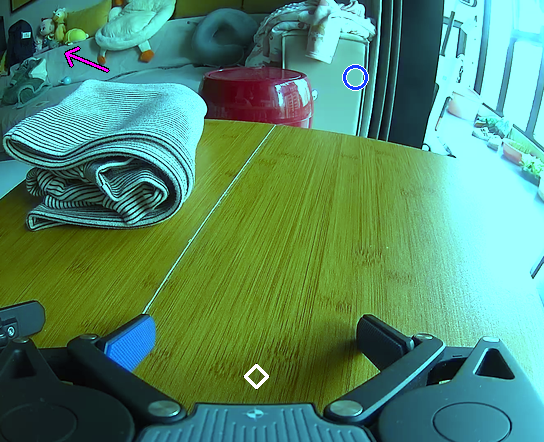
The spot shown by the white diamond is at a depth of 13.3 centimetres.
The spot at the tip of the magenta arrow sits 144.8 centimetres from the camera.
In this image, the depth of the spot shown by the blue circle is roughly 79.0 centimetres.
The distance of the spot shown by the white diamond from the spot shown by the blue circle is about 85.3 centimetres.
